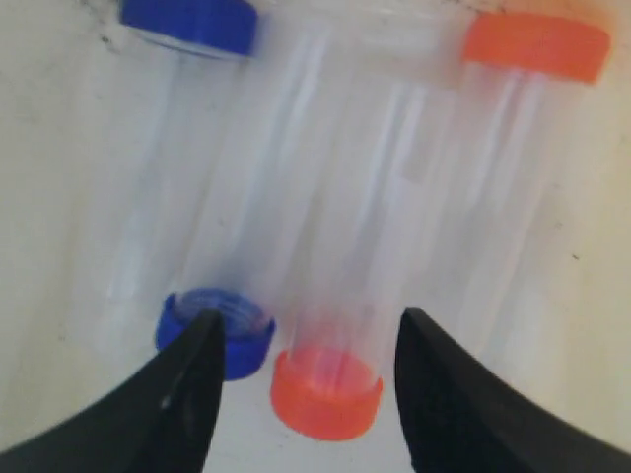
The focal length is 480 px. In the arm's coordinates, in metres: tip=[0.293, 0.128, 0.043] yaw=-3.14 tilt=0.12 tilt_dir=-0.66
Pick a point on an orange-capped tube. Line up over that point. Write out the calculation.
Orange-capped tube: pixel (324, 393)
Where the gripper would land: (324, 271)
Error right in the picture: about 0.002 m
Error up in the picture: about -0.028 m
Picture right, in the arm's axes = (cos(yaw), sin(yaw)) = (cos(-3.14), sin(-3.14)) = (-1.000, -0.002)
Picture up, in the arm's axes = (-sin(yaw), cos(yaw)) = (0.002, -1.000)
Move = error right * picture right + error up * picture up = 0.002 * (-1.000, -0.002) + (-0.028) * (0.002, -1.000) = (-0.002, 0.028) m
Target = tip + move = (0.293, 0.128) + (-0.002, 0.028) = (0.291, 0.156) m
Length of the move = sqrt((-0.002)^2 + 0.028^2) = 0.028 m
Lined up before the move (within 0.02 m)? 0.028 >= 0.02, so no
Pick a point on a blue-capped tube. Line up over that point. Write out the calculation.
Blue-capped tube: pixel (235, 340)
Where the gripper would land: (324, 271)
Error right in the picture: about -0.024 m
Error up in the picture: about -0.011 m
Picture right, in the arm's axes = (cos(yaw), sin(yaw)) = (cos(-3.14), sin(-3.14)) = (-1.000, -0.002)
Picture up, in the arm's axes = (-sin(yaw), cos(yaw)) = (0.002, -1.000)
Move = error right * picture right + error up * picture up = -0.024 * (-1.000, -0.002) + (-0.011) * (0.002, -1.000) = (0.024, 0.011) m
Target = tip + move = (0.293, 0.128) + (0.024, 0.011) = (0.317, 0.139) m
Length of the move = sqrt(0.024^2 + 0.011^2) = 0.026 m
Lined up before the move (within 0.02 m)? 0.026 >= 0.02, so no
